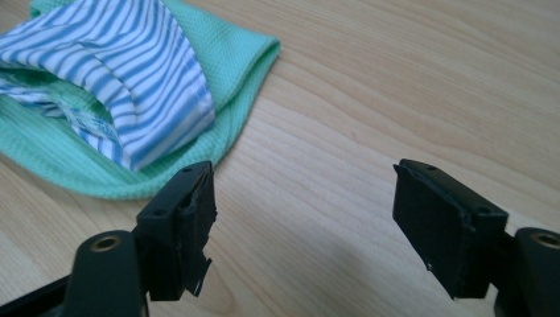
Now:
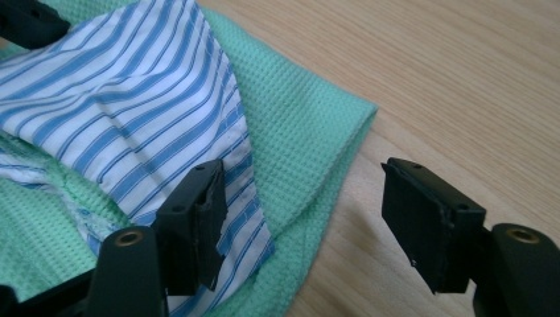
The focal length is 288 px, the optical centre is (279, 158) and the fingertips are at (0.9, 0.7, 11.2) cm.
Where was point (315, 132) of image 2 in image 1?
[234, 54]
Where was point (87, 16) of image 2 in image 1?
[68, 2]
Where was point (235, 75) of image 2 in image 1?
[180, 28]
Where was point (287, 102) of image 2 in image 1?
[213, 37]
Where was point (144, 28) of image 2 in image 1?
[111, 5]
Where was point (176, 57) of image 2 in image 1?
[135, 21]
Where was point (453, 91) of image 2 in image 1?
[337, 31]
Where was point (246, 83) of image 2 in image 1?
[185, 30]
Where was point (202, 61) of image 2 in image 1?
[152, 19]
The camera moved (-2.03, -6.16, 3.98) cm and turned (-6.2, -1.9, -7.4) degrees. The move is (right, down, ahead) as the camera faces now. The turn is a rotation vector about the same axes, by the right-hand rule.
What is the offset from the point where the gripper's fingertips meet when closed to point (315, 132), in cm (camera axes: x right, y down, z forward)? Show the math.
In image 1: (234, 54)
Lens distortion: small
With the camera's turn undone = (234, 54) rotated by (6.2, 1.9, 7.4) degrees = (258, 13)
Parallax in y = 13 - 132 = -119 px
Pixels from centre = 13 - 158 = -145 px
Depth = (focal length * move down - pixels from centre * move ahead) / parallax = (288 * (-6.16) - (-145) * 3.98) / (-119) = (-1774.08 - (-577.1)) / (-119) = -1196.98 / (-119) = 10.1 cm
Right of the camera = (x - centre x) * depth / focal length = (315 - 279) * 10.1 / 288 = 1.3 cm
Down from the camera = (y - centre y) * depth / focal length = (132 - 158) * 10.1 / 288 = -0.9 cm
Offset = (right, down, depth) - fingertips = (1.3, -0.9, 10.1) - (0.9, 0.7, 11.2) = (0.4, -1.6, -1.1) cm
Would the fingertips close on that exact spot? no
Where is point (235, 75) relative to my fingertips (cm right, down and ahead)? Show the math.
In image 1: (180, 28)
Lens distortion: small
With the camera's turn undone = (180, 28) rotated by (6.2, 1.9, 7.4) degrees = (205, -22)
Parallax in y = -22 - 75 = -97 px
Pixels from centre = -22 - 158 = -180 px
Depth = (focal length * move down - pixels from centre * move ahead) / parallax = (288 * (-6.16) - (-180) * 3.98) / (-97) = (-1774.08 - (-716.4)) / (-97) = -1057.68 / (-97) = 10.9 cm
Right of the camera = (x - centre x) * depth / focal length = (235 - 279) * 10.9 / 288 = -1.7 cm
Down from the camera = (y - centre y) * depth / focal length = (75 - 158) * 10.9 / 288 = -3.1 cm
Offset = (right, down, depth) - fingertips = (-1.7, -3.1, 10.9) - (0.9, 0.7, 11.2) = (-2.6, -3.8, -0.3) cm
Would the fingertips close on that exact spot? no
